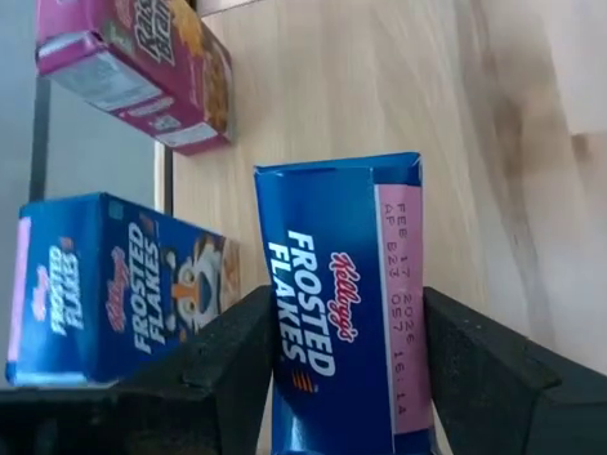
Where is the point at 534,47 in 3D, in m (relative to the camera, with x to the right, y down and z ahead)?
(0.160, -0.125, 0.286)

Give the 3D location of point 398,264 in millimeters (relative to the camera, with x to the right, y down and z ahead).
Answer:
(21, 8, 93)

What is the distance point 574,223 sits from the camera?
0.258 meters

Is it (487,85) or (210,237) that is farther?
(487,85)

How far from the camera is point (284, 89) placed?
286mm

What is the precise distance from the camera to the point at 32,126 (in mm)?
1573

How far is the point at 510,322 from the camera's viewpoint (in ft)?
0.846

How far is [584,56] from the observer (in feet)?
0.904

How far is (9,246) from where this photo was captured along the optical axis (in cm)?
149.5

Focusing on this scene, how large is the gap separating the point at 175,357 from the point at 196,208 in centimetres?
22.9

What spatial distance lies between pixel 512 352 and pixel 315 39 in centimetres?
26.6

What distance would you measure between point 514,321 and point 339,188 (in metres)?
0.215

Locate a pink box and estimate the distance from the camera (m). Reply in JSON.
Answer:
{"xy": [137, 53], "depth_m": 0.197}

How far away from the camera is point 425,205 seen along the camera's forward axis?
0.798ft

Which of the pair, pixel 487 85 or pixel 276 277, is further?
pixel 487 85

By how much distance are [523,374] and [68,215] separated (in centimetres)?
15.9

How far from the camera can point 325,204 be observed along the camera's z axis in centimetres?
9.6

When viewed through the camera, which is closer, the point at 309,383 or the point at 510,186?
the point at 309,383
